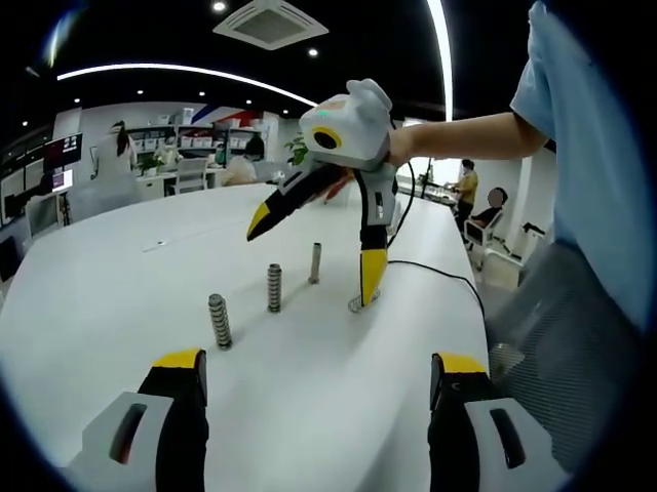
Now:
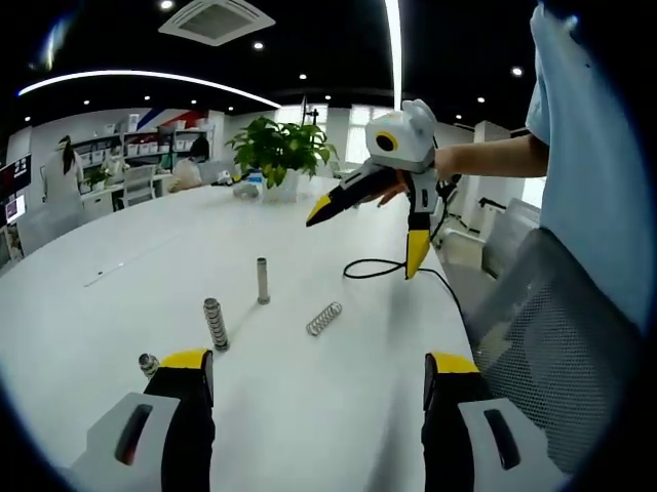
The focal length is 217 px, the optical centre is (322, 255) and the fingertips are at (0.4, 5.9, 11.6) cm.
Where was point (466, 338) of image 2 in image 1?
[485, 344]
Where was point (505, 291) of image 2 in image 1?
[522, 299]
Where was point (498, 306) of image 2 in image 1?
[516, 313]
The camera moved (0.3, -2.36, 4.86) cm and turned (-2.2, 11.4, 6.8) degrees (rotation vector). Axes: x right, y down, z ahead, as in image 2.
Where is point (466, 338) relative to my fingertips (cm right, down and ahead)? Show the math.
In image 1: (485, 344)
Lens distortion: too large to triangulate
Depth by eye ≈ 21.5 cm
Right of the camera ≈ 18.2 cm
Down from the camera ≈ 10.6 cm
Offset = (right, down, depth) - fingertips = (18.2, 10.6, 21.5) - (0.4, 5.9, 11.6) = (17.8, 4.7, 9.9) cm
Between the fingers? no
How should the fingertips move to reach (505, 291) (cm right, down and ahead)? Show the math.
In image 1: (522, 299)
Lens distortion: too large to triangulate
Depth by eye ≈ 20.1 cm
Right of the camera ≈ 23.4 cm
Down from the camera ≈ 4.7 cm
Offset = (right, down, depth) - fingertips = (23.4, 4.7, 20.1) - (0.4, 5.9, 11.6) = (23.0, -1.2, 8.5) cm
Between the fingers? no
